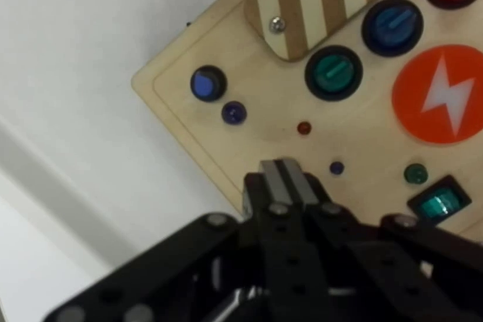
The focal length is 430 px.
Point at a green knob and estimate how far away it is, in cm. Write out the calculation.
Pixel: (334, 69)
Edge pixels: (314, 73), (354, 73)
Span in the image = 354 − 314 = 40 px
True span ≈ 1.5 cm
Depth = focal length × true span / span in the image = 430 × 1.5 / 40 = 16.1 cm
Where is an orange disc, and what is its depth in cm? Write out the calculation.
Pixel: (448, 82)
Edge pixels: (427, 50), (467, 138)
Span in the image = √((467 − 427)² + (138 − 50)²) = 97 px
True span ≈ 3.8 cm
Depth = focal length × true span / span in the image = 430 × 3.8 / 97 = 16.8 cm
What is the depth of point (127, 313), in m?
0.087
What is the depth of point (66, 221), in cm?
22.4
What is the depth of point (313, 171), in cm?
17.9
